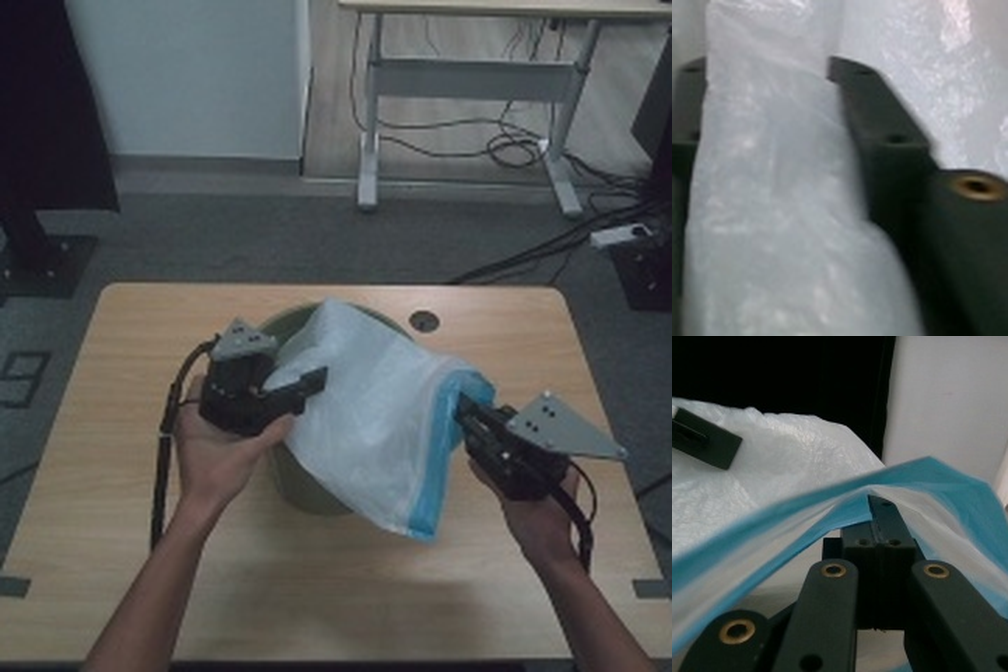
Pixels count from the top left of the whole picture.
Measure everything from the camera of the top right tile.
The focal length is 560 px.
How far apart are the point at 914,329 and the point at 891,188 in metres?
0.018

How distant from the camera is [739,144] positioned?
8.3 cm

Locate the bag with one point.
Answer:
(776, 237)

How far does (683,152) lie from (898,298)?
36 mm

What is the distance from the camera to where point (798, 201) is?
0.263 feet

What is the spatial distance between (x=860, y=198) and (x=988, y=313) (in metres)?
0.029

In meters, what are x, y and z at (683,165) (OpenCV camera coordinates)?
(-0.023, 0.000, 0.081)

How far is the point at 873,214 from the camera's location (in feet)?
0.266

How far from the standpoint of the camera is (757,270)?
7.2cm

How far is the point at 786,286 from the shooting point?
0.236ft

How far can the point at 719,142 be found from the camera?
8.2 cm

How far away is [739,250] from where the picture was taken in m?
0.072

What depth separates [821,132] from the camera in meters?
0.089

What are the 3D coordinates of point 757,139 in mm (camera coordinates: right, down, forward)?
(-13, -4, 84)
